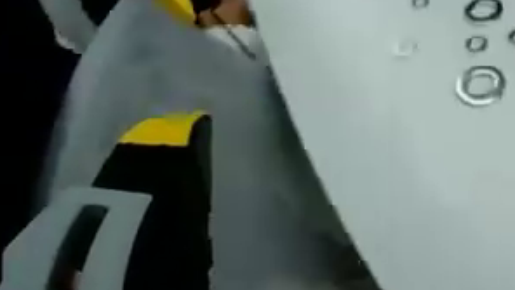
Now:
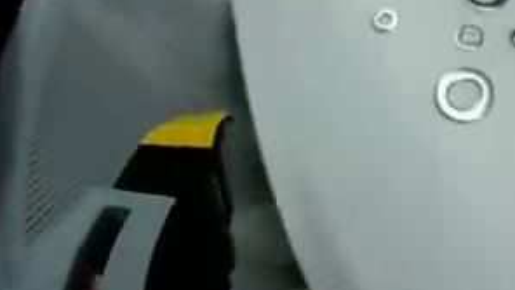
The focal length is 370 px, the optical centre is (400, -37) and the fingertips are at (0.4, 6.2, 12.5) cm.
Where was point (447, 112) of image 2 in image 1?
[467, 100]
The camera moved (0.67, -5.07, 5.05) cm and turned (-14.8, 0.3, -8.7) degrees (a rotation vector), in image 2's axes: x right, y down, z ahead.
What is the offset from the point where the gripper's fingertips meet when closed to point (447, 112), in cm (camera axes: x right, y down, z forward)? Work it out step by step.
In image 1: (467, 100)
Lens distortion: small
Without the rotation = (467, 100) rotated by (14.8, -0.3, 8.7) degrees = (448, 7)
Shift in y = 7 - 112 = -105 px
Pixels from centre = 7 - (-37) = 44 px
Depth = (focal length * move down - pixels from centre * move ahead) / shift = (370 * (-5.07) - 44 * 5.05) / (-105) = (-1875.9 - 222.2) / (-105) = -2098.1 / (-105) = 20.0 cm
Right of the camera ~ 2.7 cm
Down from the camera ~ 8.6 cm
From the fingertips = (right, down, depth) - fingertips = (2.7, 8.6, 20.0) - (0.4, 6.2, 12.5) = (2.3, 2.4, 7.5) cm
Would the fingertips close on that exact spot? no
